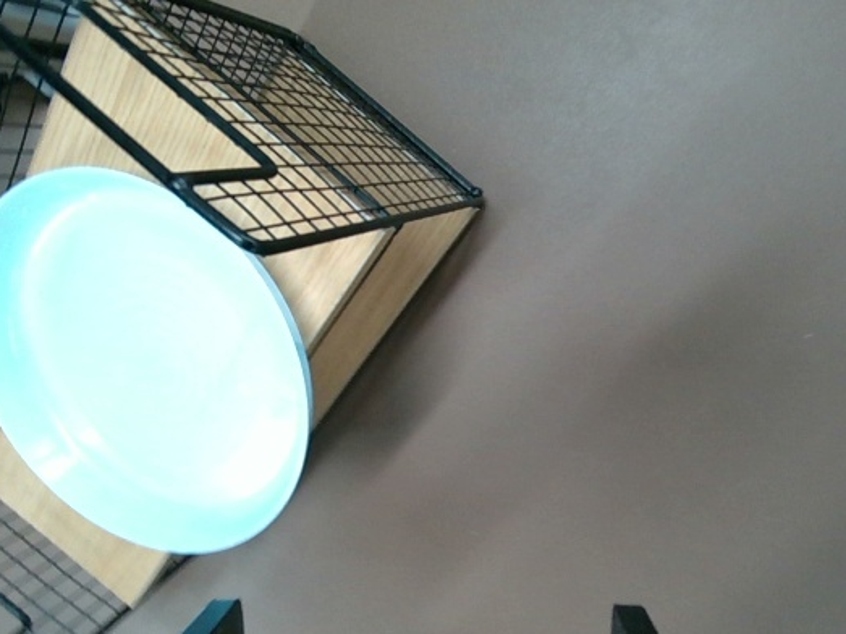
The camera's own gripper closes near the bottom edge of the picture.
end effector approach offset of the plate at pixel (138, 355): 0.152 m.
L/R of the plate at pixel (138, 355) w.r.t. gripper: Left.
